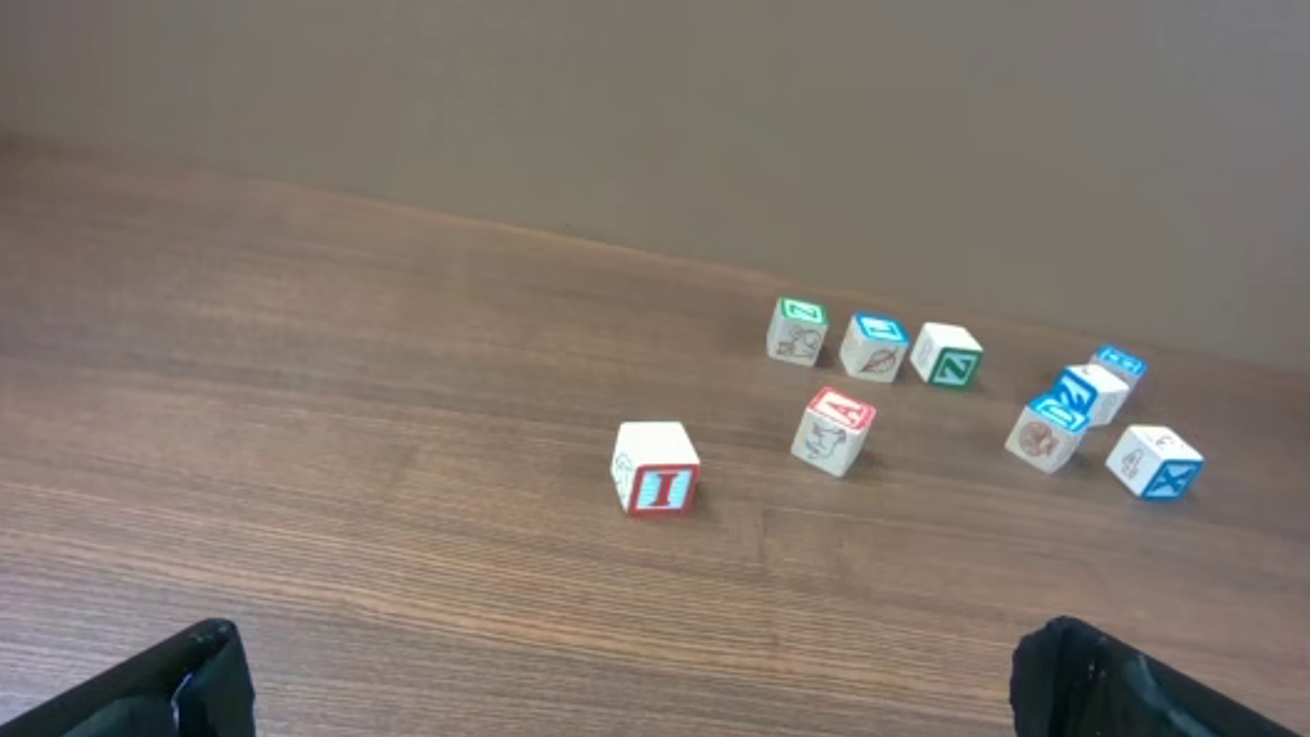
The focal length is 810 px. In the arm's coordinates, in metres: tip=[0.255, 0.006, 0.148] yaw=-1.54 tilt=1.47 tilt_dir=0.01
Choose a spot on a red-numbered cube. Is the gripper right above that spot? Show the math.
Red-numbered cube: pixel (653, 457)
Spot straight below the gripper: below the image
Gap right in the image ≈ 0.028 m
Gap up in the image ≈ 0.217 m
Image right, in the arm's axes = (cos(yaw), sin(yaw)) = (cos(-1.54), sin(-1.54)) = (0.031, -1.000)
Image up, in the arm's axes = (-sin(yaw), cos(yaw)) = (1.000, 0.031)
Move = gap right × image right + gap up × image up = 0.028 × (0.031, -1.000) + 0.217 × (1.000, 0.031) = (0.218, -0.021) m
Target = tip + move = (0.255, 0.006) + (0.218, -0.021) = (0.473, -0.015) m
Length of the move = √(0.218² + (-0.021)²) = 0.219 m
Lined up (within 0.02 m)? 0.219 ≥ 0.02, so no
